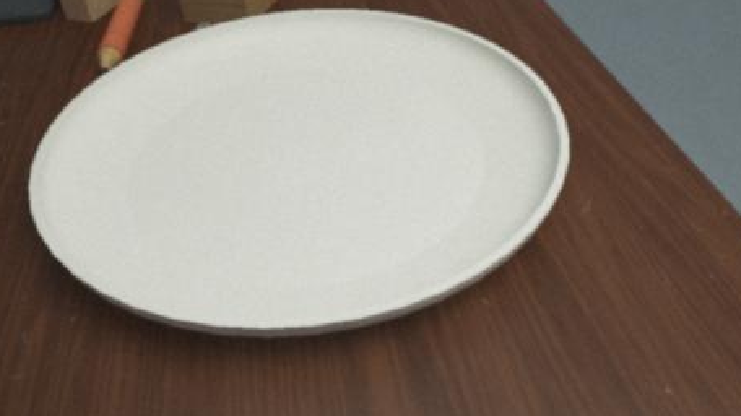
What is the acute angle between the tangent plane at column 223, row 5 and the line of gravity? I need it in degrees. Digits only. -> 0
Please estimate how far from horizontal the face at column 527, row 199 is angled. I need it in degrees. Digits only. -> 27
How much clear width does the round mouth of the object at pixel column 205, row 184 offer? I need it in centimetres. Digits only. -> 25.5
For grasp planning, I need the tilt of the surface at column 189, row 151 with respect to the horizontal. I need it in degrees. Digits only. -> 0
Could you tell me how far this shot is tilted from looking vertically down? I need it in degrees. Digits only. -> 49
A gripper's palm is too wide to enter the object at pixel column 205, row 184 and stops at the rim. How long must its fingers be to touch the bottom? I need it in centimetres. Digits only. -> 2.2
